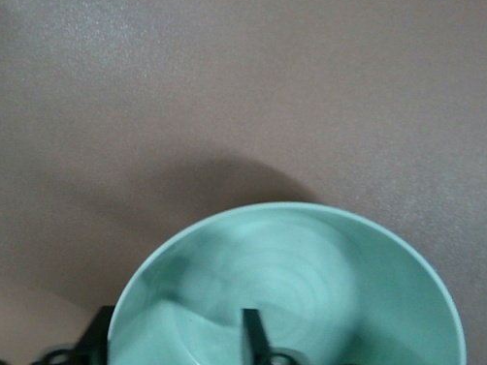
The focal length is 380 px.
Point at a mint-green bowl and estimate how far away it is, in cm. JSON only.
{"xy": [342, 293], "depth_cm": 16.2}
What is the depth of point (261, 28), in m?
0.149
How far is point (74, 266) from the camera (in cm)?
17.5
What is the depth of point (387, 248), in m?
0.135
